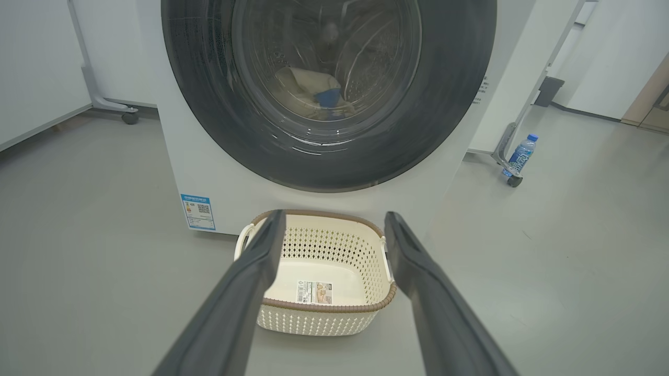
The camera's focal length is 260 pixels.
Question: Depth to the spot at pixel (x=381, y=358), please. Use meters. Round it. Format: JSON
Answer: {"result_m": 0.48}

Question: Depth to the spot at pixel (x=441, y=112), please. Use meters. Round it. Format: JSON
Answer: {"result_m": 0.41}

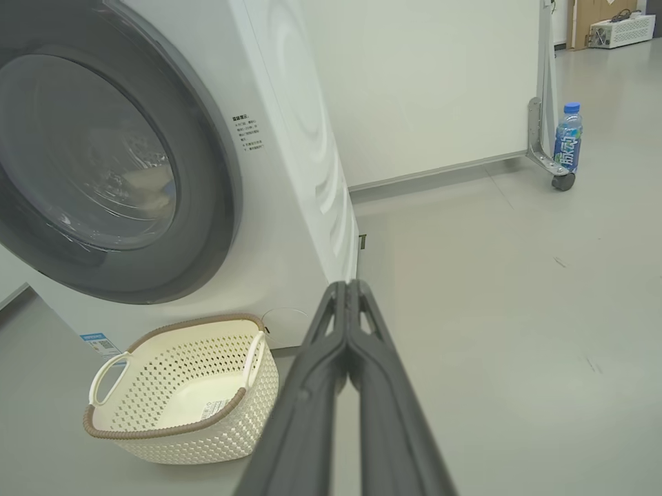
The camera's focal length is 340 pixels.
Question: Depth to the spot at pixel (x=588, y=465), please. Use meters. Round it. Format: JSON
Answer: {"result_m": 0.41}

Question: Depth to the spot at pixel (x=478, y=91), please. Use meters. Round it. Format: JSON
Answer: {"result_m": 0.98}

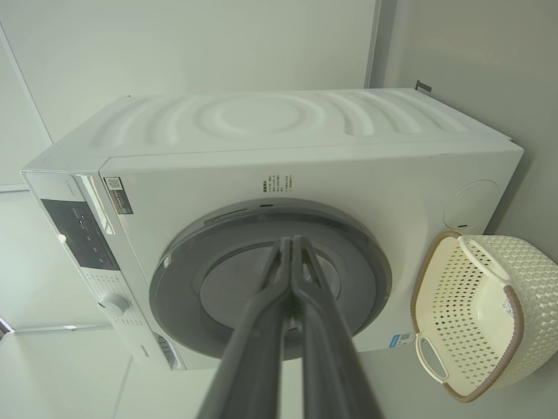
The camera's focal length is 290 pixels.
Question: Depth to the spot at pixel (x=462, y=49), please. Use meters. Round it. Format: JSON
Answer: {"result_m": 0.62}

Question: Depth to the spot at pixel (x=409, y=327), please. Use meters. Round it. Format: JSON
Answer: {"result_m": 0.75}

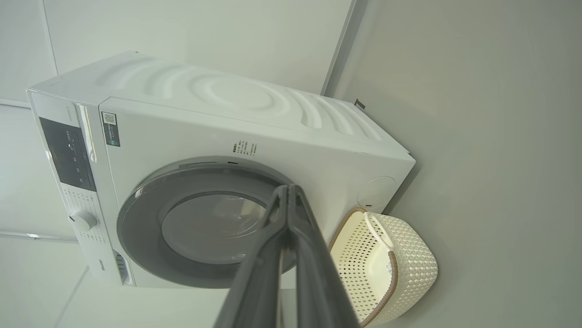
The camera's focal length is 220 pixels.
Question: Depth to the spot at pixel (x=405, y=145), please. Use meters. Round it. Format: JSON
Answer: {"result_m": 0.63}

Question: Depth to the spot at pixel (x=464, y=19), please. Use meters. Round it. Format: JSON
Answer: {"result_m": 0.51}

